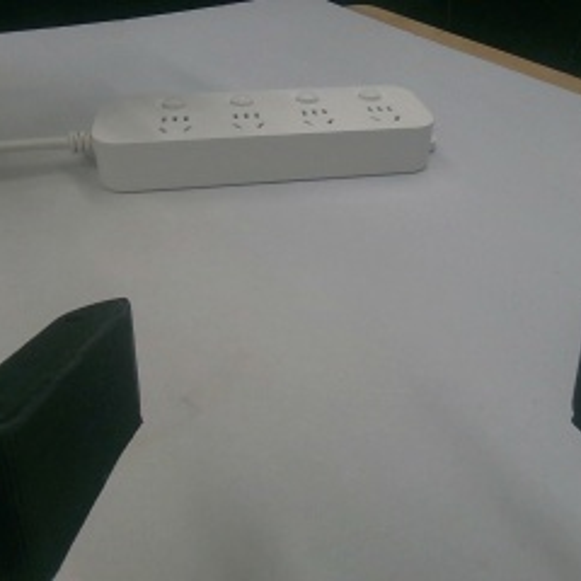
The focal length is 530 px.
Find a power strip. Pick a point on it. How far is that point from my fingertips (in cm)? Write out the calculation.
Where the fingertips would meet: pixel (338, 320), depth ≈ 11.2 cm
Power strip: pixel (197, 139), depth ≈ 29.0 cm
Ahead = object depth − fingertip depth = 29.0 − 11.2 = 17.8 cm
Right of the fingertips ≈ -6.4 cm
Down from the fingertips ≈ -9.0 cm
Total distance = √(ahead² + right² + down²) = √(17.8² + (-6.4)² + (-9.0)²) = 20.9 cm
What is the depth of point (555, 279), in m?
0.26
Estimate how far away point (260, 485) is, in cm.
17.1
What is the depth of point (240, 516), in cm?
16.3
